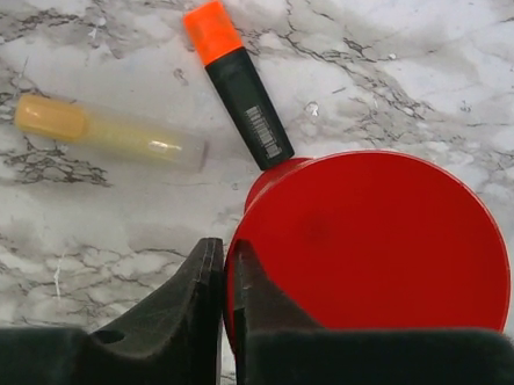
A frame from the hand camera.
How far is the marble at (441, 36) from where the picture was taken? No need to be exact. Approximately 28 centimetres
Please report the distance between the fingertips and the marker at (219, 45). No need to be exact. Approximately 16 centimetres
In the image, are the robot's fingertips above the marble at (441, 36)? No
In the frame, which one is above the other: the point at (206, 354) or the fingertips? The fingertips
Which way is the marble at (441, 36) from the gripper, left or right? Right
